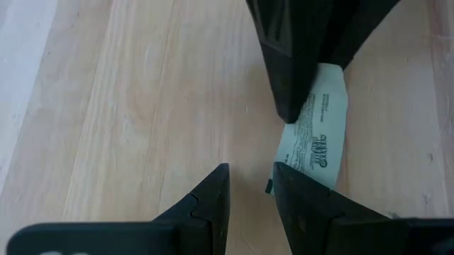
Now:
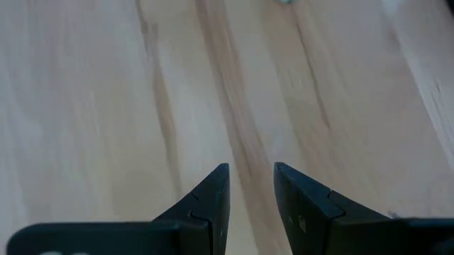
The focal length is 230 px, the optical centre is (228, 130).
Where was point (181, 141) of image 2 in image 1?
hidden
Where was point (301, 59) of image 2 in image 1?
out of view
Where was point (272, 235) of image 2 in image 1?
out of view
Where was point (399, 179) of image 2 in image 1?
out of view
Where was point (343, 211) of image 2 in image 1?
on the gripper
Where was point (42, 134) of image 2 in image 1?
[137, 123]
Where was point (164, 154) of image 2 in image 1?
hidden
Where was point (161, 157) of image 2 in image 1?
hidden
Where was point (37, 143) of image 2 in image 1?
[128, 135]
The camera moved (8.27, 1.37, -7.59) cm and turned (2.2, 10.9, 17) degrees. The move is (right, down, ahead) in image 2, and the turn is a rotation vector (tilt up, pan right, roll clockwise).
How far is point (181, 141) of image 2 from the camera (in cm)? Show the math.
Match in image 1: hidden, so can't triangulate
Depth ≈ 17.0 cm
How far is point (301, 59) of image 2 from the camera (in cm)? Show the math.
Match in image 1: out of view, so can't triangulate
Depth ≈ 17.4 cm
